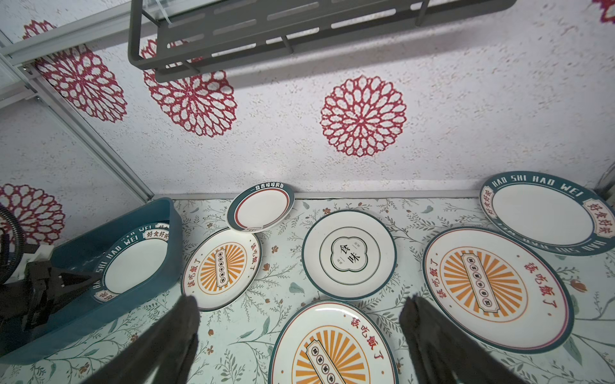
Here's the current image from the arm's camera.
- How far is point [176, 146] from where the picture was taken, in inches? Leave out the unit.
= 23.2
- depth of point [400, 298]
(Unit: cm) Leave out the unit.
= 35.9
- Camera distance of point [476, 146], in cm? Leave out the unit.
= 43.2
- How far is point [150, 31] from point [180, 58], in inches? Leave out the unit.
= 6.8
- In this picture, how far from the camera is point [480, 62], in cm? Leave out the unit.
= 33.9
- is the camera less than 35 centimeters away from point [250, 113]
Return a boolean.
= False
